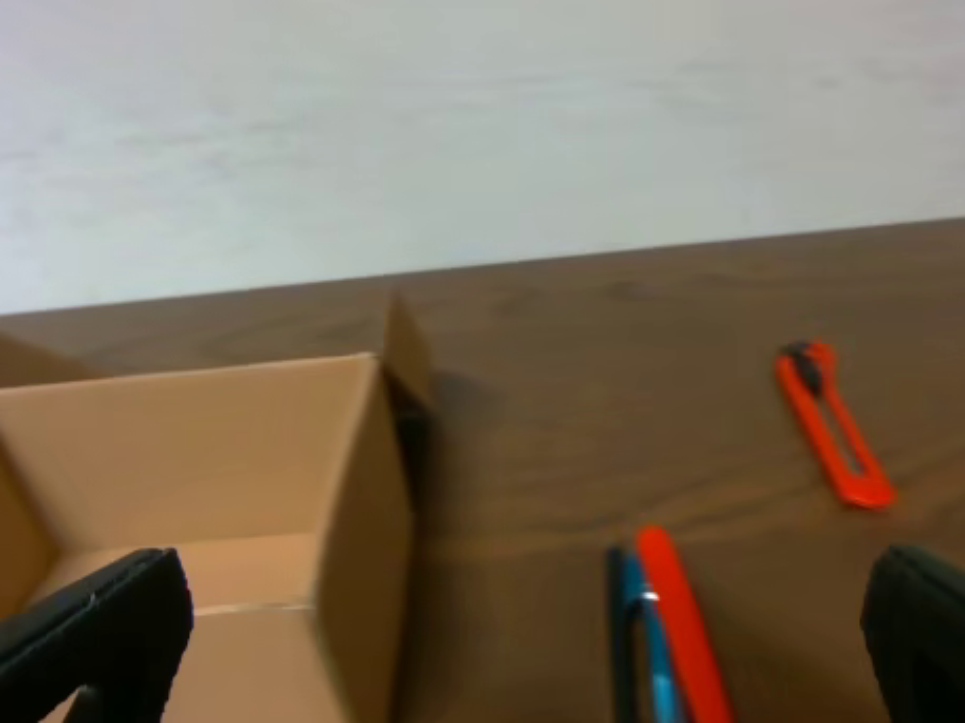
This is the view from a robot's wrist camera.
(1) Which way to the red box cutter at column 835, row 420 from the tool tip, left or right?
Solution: right
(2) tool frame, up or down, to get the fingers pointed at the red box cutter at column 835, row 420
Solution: down
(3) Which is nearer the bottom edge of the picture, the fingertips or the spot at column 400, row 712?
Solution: the spot at column 400, row 712
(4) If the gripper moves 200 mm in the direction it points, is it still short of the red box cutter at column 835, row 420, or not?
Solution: yes
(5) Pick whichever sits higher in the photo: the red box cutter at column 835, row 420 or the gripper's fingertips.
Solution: the red box cutter at column 835, row 420
